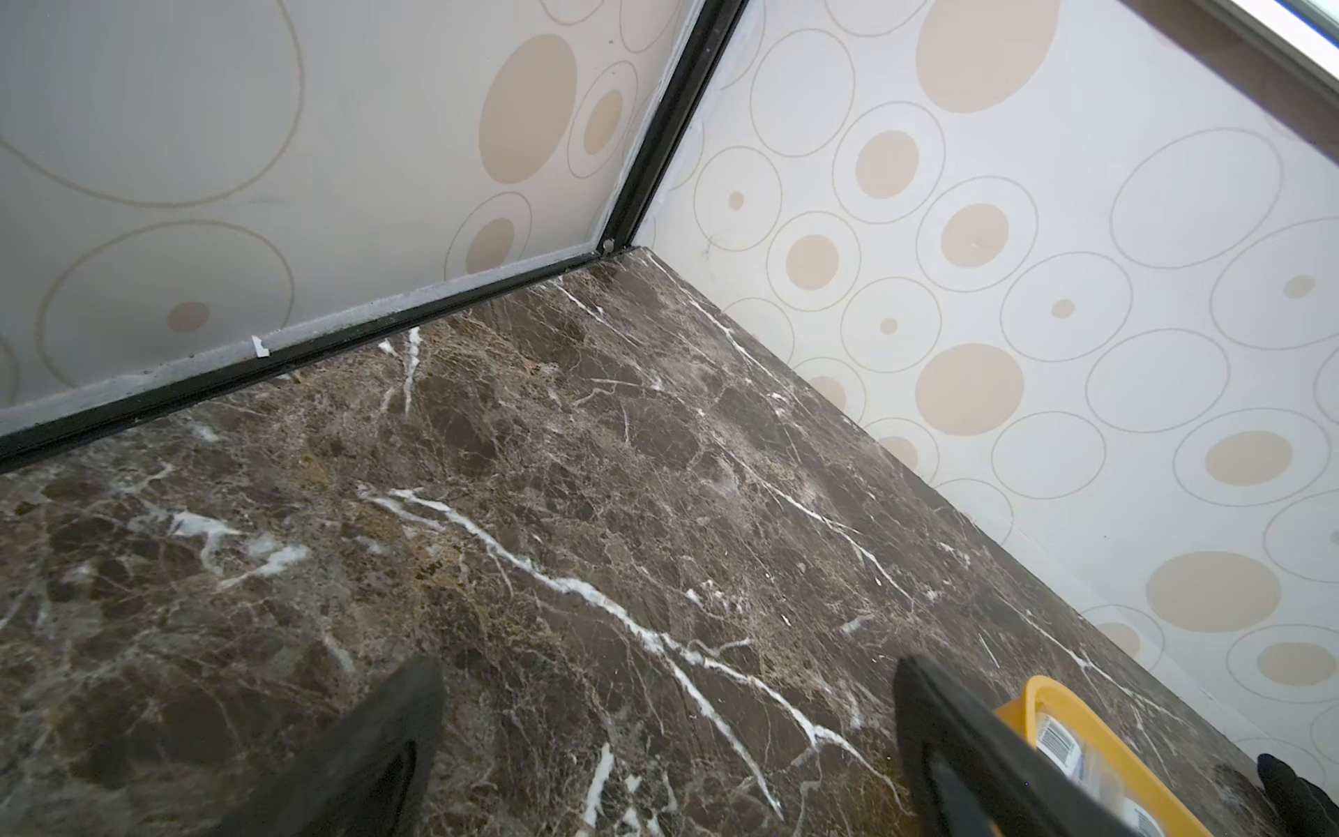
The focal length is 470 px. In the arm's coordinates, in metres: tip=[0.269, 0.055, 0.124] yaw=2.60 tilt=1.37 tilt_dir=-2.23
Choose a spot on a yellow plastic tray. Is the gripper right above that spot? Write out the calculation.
Yellow plastic tray: at (1048, 699)
Spot straight below the gripper: (487, 819)
Gap right in the image ~ 0.297 m
Gap up in the image ~ 0.073 m
Image right, in the arm's axes = (cos(yaw), sin(yaw)) = (cos(2.60), sin(2.60)) = (-0.857, 0.516)
Image up, in the arm's axes = (-sin(yaw), cos(yaw)) = (-0.516, -0.857)
Move = gap right * image right + gap up * image up = 0.297 * (-0.857, 0.516) + 0.073 * (-0.516, -0.857) = (-0.292, 0.091) m
Goal = tip + move = (0.269, 0.055) + (-0.292, 0.091) = (-0.023, 0.146) m
Distance to move = sqrt((-0.292)**2 + 0.091**2) = 0.306 m
Lined up (within 0.02 m)? 0.306 >= 0.02, so no
